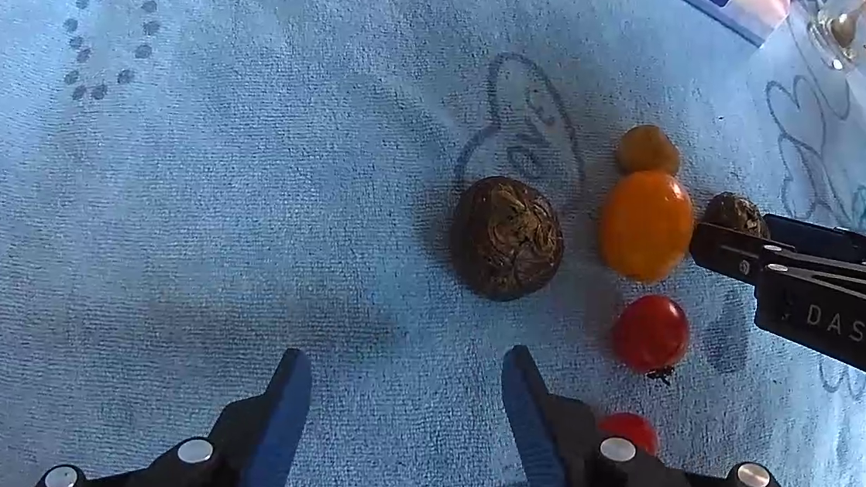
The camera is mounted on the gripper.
Query: If I want to set a napkin beside the dark brown fruit at pixel 507,245 on the side away from the orange fruit at pixel 649,213, which side of the dark brown fruit at pixel 507,245 is that in the image, left or right?
Result: left
Query: To drag the orange fruit at pixel 649,213 toward the middle of the image, which side of it do you hold, left or right?
Result: left
Query: If the camera pans left, will the blue towel at pixel 201,66 drift toward the middle of the frame?
Result: yes
